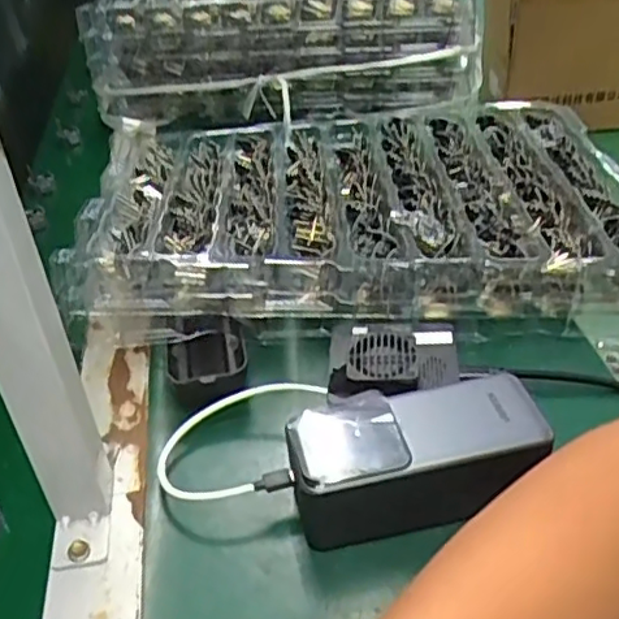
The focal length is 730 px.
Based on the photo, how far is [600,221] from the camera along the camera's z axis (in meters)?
0.525

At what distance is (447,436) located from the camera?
0.371 meters

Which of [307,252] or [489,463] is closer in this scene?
[489,463]

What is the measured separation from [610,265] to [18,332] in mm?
378

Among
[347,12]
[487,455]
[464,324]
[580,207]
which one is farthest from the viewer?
[347,12]

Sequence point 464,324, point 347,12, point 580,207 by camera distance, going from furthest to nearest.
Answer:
point 347,12, point 580,207, point 464,324

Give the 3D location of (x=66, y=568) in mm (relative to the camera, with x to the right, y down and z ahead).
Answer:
(-127, 136, 377)

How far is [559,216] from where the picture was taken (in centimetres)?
52.9

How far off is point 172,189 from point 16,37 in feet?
4.637

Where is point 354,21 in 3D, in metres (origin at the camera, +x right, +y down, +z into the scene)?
(0.044, -0.283, 0.728)

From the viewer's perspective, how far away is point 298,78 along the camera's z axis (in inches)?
30.24

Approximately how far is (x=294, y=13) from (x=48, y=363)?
0.537 metres

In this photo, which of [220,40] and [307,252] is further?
[220,40]

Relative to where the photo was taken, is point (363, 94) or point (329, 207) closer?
point (329, 207)

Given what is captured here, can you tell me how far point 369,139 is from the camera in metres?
0.646

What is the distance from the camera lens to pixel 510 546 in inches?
10.92

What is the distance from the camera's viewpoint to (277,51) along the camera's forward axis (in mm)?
758

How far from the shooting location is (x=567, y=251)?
0.495 metres

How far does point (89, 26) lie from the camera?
2.461 feet

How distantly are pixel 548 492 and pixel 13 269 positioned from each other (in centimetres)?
23.9

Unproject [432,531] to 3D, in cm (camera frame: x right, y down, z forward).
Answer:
(6.3, 11.5, 38.2)

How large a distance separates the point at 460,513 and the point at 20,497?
0.263 metres

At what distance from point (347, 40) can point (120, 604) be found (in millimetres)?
574
